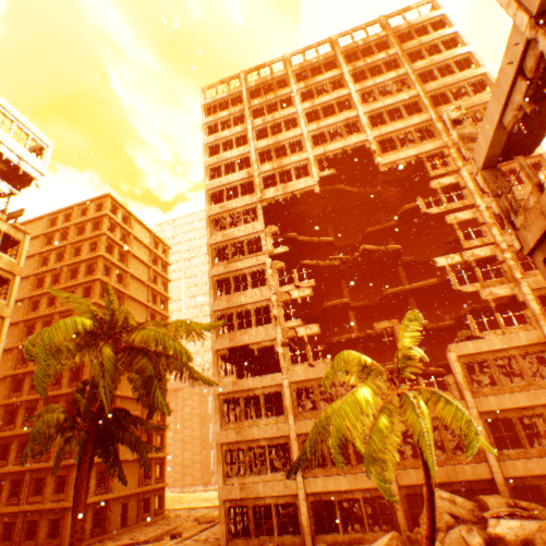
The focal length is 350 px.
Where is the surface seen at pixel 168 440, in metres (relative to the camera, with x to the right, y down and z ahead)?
(-20.87, 32.96, 69.27)

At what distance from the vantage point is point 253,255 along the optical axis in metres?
27.8

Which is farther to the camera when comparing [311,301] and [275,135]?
[311,301]

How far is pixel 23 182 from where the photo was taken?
2654 centimetres

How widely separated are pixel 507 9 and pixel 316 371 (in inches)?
766

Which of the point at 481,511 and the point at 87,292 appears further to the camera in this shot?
the point at 87,292

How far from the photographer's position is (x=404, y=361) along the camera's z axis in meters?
12.5

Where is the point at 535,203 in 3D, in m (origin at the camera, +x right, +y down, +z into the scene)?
(6.72, -1.83, 9.41)

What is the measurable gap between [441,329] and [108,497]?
33485 millimetres

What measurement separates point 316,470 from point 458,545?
7.55 m

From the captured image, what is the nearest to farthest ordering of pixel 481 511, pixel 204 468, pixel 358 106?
pixel 481 511 → pixel 358 106 → pixel 204 468

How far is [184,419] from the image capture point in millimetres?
70116

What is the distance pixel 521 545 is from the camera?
14.1 metres

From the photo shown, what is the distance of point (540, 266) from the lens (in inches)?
405

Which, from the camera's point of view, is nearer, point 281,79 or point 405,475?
point 405,475

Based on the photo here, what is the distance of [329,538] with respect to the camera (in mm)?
19562

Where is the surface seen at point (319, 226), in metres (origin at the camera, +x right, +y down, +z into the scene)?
(4.60, -4.80, 35.17)

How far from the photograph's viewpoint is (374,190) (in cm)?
3138

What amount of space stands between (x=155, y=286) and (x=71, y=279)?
11.0 m

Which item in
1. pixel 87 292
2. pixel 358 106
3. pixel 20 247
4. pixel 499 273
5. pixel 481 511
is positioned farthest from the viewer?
pixel 87 292

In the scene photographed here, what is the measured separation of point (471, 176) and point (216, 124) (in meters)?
24.7

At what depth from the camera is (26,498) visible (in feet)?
99.3

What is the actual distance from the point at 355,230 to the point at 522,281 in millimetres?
16957
